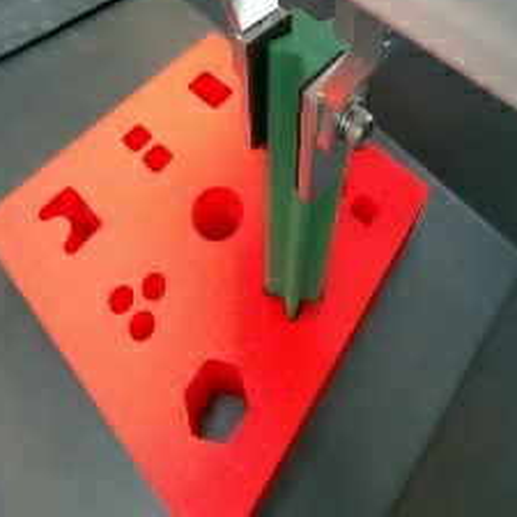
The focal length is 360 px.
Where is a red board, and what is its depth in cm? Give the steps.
Position in the image: (139, 249)
Opposite edges: (107, 115), (325, 382)
Span in pixels = √((325 - 107)² + (382 - 115)²) = 345 px
True span ≈ 22.8 cm
Depth = focal length × true span / span in pixels = 360 × 22.8 / 345 = 23.8 cm
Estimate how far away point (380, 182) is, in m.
0.267
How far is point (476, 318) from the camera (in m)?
0.275
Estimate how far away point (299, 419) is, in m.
0.192
